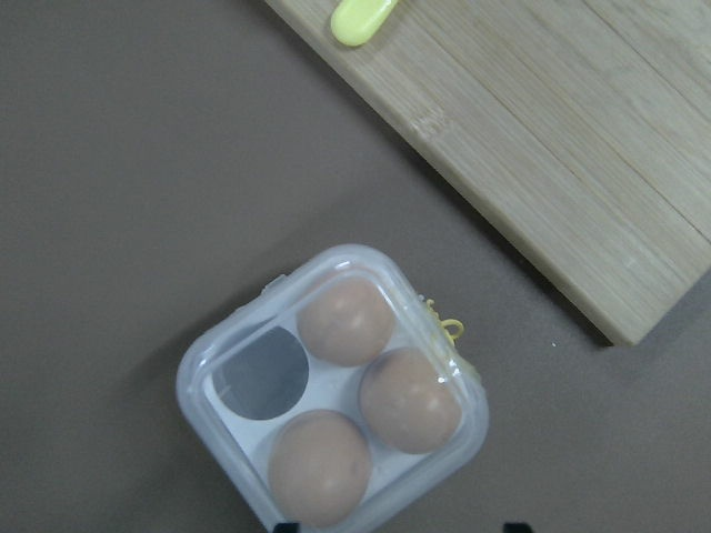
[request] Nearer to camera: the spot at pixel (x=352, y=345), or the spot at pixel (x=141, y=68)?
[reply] The spot at pixel (x=352, y=345)
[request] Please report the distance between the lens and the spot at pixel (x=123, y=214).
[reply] 263 millimetres
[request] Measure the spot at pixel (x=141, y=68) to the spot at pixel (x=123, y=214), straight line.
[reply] 78 millimetres
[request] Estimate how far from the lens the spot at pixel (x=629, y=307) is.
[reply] 244 millimetres
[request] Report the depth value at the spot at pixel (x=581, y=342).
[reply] 258 millimetres
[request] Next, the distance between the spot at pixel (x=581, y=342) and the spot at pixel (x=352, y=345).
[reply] 126 millimetres
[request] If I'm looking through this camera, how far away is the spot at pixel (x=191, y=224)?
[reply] 262 millimetres
